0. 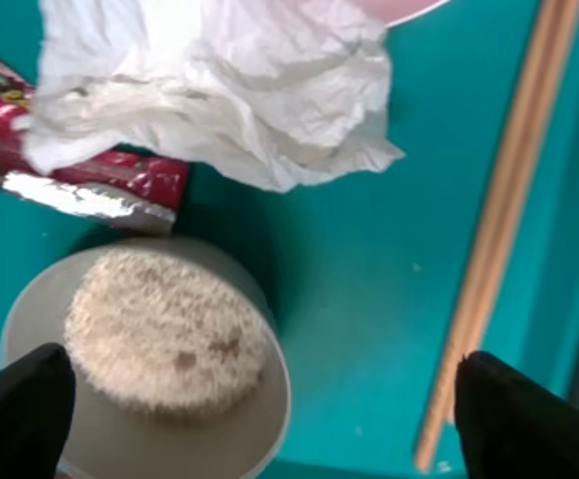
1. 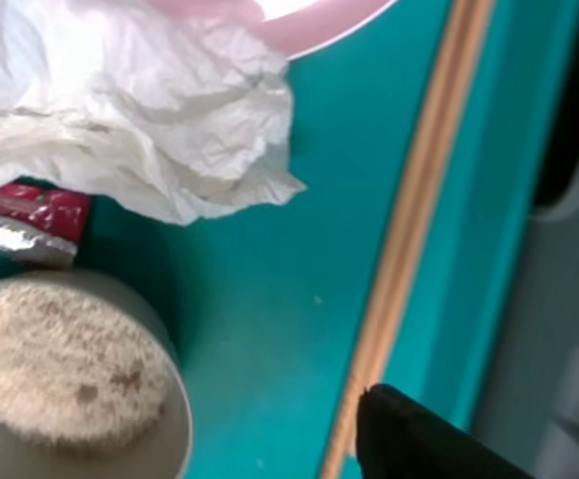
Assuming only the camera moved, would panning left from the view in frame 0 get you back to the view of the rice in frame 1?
no
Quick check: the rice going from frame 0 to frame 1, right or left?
left
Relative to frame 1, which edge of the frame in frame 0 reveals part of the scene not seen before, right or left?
left
